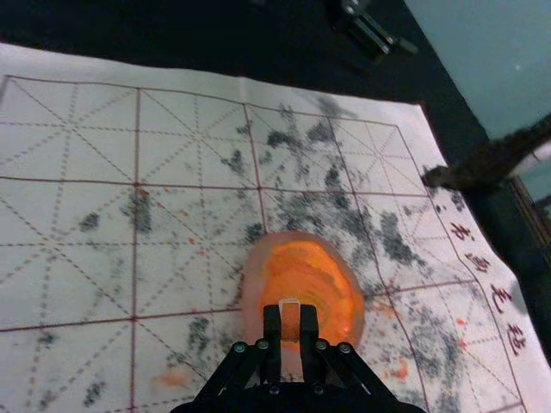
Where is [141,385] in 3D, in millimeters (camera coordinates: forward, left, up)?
(194, 76, -103)

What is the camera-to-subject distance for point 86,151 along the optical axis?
0.839 feet

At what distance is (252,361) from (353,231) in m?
0.20

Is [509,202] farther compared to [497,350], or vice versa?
[509,202]

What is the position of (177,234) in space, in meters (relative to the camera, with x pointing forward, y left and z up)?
(0.247, 0.070, -0.020)

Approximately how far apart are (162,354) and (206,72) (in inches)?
10.37

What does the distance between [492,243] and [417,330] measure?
0.16 metres

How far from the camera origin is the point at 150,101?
30.0cm

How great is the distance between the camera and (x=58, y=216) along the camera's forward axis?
0.741 feet

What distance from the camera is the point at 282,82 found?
37.9 centimetres

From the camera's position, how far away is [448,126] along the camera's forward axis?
0.45 metres

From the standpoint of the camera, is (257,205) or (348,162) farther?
(348,162)

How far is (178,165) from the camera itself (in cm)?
27.7

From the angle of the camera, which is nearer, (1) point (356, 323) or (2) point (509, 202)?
(1) point (356, 323)

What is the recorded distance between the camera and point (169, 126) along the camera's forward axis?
0.961 feet

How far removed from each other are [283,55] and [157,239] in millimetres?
278

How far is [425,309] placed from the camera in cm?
28.1

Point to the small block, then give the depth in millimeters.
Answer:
(290, 323), 150 millimeters
